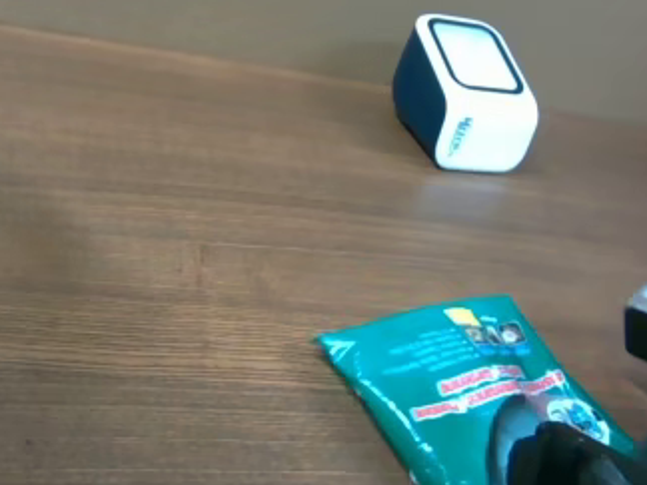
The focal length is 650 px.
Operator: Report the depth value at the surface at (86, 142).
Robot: 431 mm
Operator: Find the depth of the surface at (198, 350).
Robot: 320 mm
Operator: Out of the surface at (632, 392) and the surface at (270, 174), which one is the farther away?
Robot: the surface at (270, 174)
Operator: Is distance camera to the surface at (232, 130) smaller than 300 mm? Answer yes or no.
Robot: no
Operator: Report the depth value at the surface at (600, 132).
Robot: 725 mm
